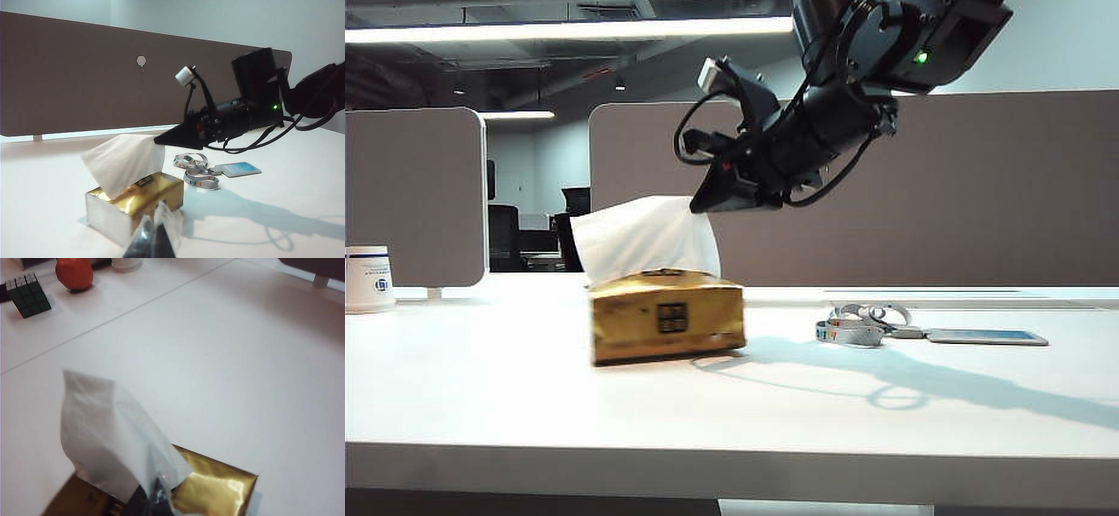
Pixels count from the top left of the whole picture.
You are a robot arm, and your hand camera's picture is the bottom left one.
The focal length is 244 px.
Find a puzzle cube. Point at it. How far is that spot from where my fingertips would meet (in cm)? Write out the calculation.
Where the fingertips would meet: pixel (152, 481), depth ~ 9.6 cm
Puzzle cube: pixel (28, 294), depth ~ 46.8 cm
Ahead = object depth - fingertip depth = 46.8 - 9.6 = 37.2 cm
Right of the fingertips ~ -27.1 cm
Down from the fingertips ~ -21.3 cm
Straight-line distance = sqrt(ahead**2 + right**2 + down**2) = sqrt(37.2**2 + (-27.1)**2 + (-21.3)**2) = 50.7 cm
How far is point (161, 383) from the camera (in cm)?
33.2
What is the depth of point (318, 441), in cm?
25.2
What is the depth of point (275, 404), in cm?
28.7
